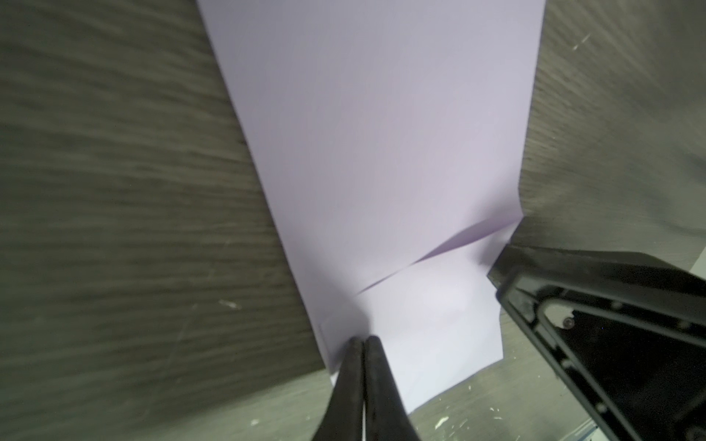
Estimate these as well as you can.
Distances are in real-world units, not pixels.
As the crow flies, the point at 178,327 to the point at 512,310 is 10.7 cm.
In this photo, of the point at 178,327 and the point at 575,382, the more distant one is the point at 575,382.
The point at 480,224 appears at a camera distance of 10.4 cm.
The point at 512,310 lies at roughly 9.1 cm from the camera.
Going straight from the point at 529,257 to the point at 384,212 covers 7.2 cm.
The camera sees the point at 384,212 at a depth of 8.0 cm.
